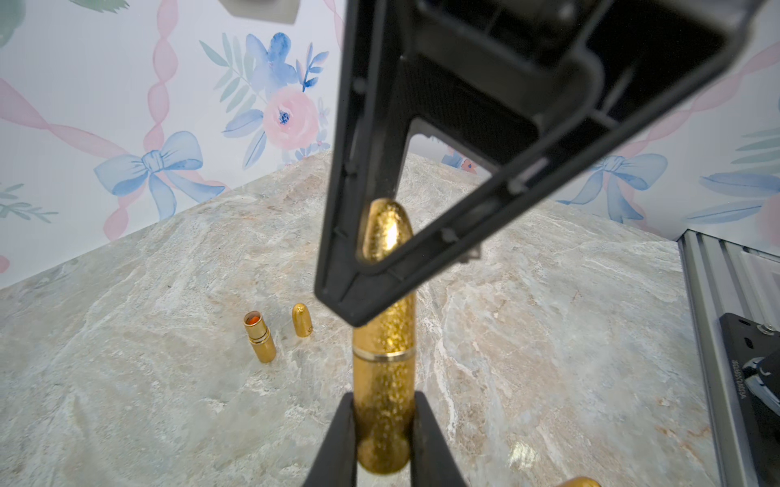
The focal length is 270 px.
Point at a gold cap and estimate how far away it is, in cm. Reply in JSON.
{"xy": [302, 318], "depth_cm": 29.5}
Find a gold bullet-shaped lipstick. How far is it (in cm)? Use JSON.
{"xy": [258, 332], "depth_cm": 25.5}
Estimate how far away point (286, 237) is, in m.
0.432
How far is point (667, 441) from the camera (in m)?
0.247
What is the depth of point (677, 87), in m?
0.045
